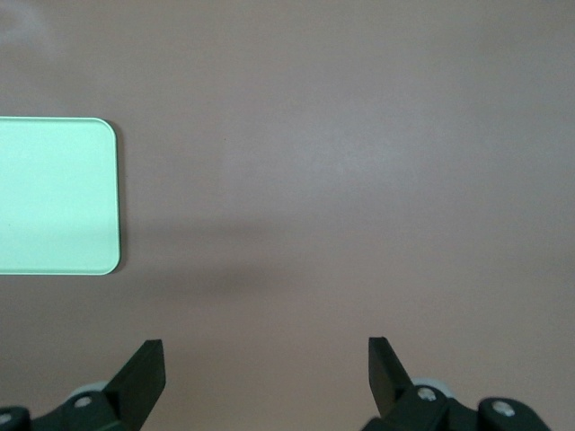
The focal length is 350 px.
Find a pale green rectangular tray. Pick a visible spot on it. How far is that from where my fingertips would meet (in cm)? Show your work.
Where the fingertips would meet: pixel (266, 343), depth ≈ 16.4 cm
Pale green rectangular tray: pixel (58, 165), depth ≈ 58.3 cm
Ahead = object depth - fingertip depth = 58.3 - 16.4 = 41.9 cm
Right of the fingertips ≈ -38.0 cm
Down from the fingertips ≈ -14.7 cm
Straight-line distance = sqrt(ahead^2 + right^2 + down^2) = sqrt(41.9^2 + (-38.0)^2 + (-14.7)^2) = 58.4 cm
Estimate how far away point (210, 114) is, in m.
0.579
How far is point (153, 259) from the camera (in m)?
0.600
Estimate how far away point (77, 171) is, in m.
0.584
